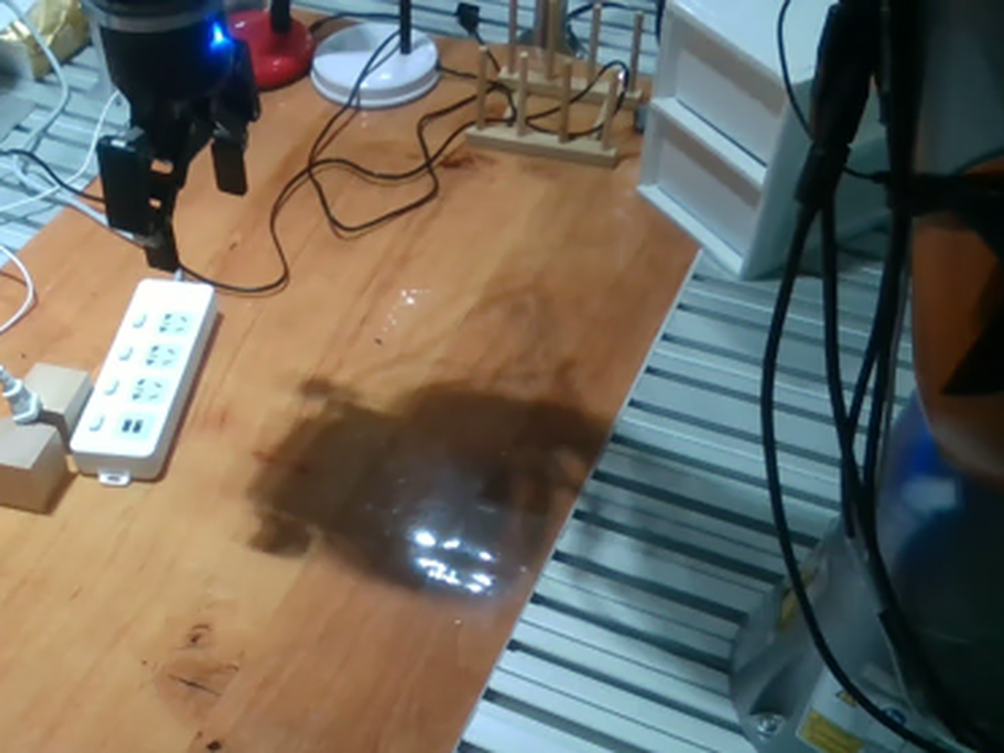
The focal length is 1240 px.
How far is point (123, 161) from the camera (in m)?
0.73
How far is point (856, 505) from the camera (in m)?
0.70
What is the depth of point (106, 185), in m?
0.75
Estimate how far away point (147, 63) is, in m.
0.71
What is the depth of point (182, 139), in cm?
75.9
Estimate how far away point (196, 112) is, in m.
0.77
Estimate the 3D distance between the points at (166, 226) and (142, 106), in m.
0.08
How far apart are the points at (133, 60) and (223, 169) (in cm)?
14.7
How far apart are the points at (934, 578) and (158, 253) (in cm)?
49.4
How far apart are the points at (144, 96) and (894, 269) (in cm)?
42.8
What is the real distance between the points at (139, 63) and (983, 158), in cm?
45.1
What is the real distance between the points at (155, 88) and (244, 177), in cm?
13.8
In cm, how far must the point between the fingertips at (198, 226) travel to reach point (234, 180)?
4.4
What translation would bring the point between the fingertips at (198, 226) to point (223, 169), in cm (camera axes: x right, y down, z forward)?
1.5, -4.2, 1.4
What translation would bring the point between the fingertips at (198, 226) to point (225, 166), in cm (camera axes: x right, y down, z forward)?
1.7, -4.3, 1.1
